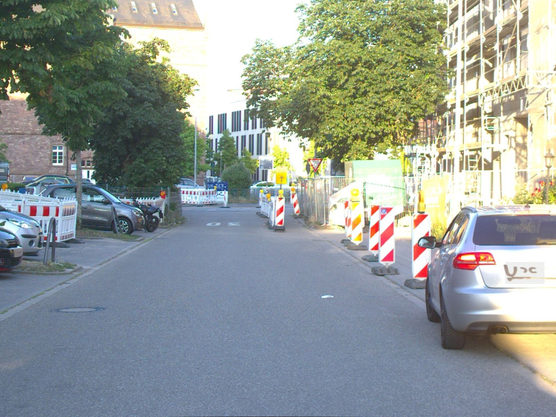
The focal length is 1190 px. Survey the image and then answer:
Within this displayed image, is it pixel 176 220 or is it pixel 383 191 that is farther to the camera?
pixel 176 220

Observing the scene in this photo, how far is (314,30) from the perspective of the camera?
50.0m

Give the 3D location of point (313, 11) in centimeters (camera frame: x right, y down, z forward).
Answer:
(152, -822, 4996)

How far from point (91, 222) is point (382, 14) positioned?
1972cm

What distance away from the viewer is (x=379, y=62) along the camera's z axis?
47.3 metres

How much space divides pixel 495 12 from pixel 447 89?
16.0 feet

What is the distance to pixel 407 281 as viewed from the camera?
21409 millimetres

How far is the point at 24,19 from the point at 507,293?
558 inches

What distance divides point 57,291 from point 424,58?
31.8 m

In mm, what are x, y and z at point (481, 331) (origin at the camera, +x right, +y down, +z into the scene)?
(1854, 1115, 10877)

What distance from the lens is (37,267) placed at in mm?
21734

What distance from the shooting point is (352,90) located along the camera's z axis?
49.3 metres

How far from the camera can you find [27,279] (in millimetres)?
20521

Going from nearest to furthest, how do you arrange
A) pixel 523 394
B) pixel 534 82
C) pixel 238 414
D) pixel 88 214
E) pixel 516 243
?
1. pixel 238 414
2. pixel 523 394
3. pixel 516 243
4. pixel 88 214
5. pixel 534 82

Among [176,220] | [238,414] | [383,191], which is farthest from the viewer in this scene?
[176,220]

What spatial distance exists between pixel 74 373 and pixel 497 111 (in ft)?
137

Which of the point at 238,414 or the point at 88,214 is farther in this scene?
the point at 88,214

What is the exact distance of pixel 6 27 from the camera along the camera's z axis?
2040cm

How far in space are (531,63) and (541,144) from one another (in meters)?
5.53

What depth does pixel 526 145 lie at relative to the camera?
144ft

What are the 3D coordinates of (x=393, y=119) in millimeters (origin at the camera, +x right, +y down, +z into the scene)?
(4723, -3592, 48570)

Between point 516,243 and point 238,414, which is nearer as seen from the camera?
point 238,414

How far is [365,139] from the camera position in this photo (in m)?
53.5
